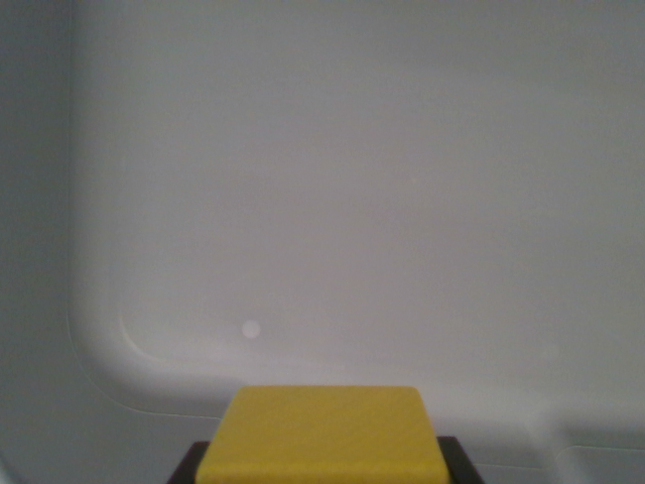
In this image, the depth of point (474, 209) is roughly 49.7 cm.
From the viewpoint of this photo, point (596, 48) is 47.9 cm away.
The distance from point (342, 266) to point (54, 412) is 25.8 cm.
The distance between the lens and point (367, 50) is 49.1 cm.
The real-world distance between point (474, 209) and point (404, 282) is approximately 8.2 cm.
